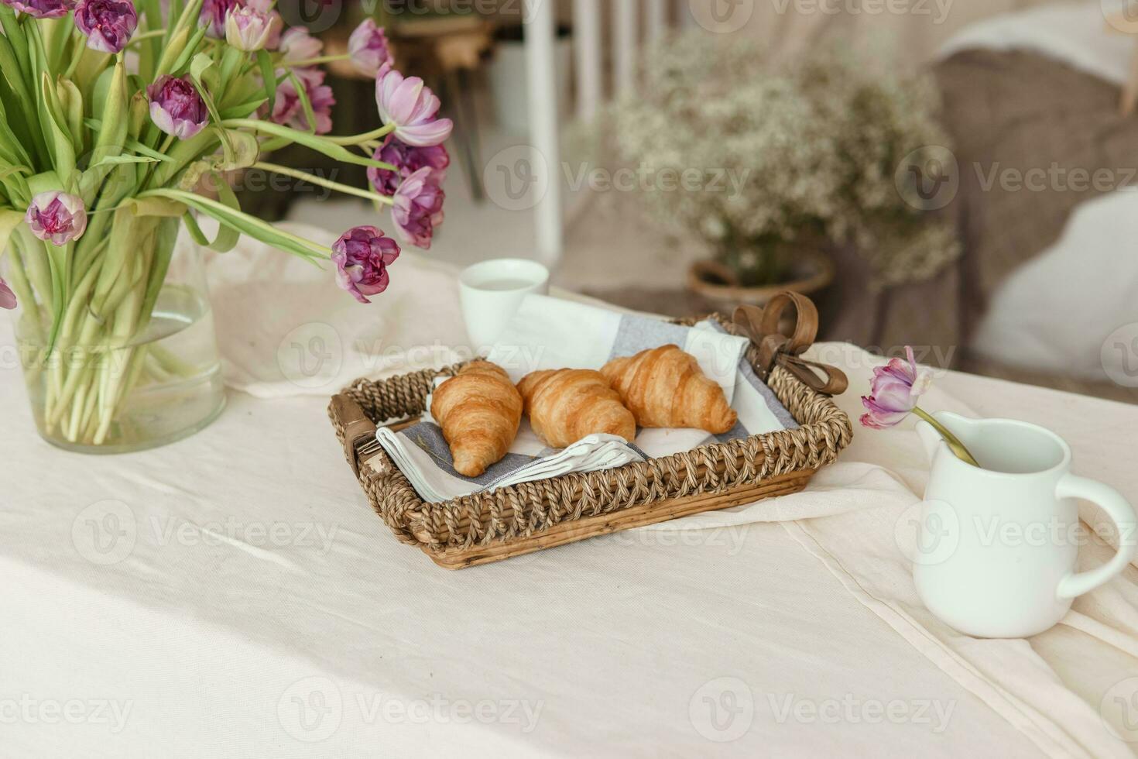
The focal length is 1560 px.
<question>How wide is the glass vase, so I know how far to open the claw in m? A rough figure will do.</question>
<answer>That'd be about 0.2 metres.</answer>
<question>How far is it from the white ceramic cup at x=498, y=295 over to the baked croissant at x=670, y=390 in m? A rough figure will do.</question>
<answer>Just about 0.2 metres.</answer>
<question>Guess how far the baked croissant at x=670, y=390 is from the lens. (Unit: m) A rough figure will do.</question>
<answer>It's about 1.2 metres away.</answer>
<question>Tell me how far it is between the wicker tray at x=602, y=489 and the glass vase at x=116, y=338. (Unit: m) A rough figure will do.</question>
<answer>They're about 0.4 metres apart.</answer>
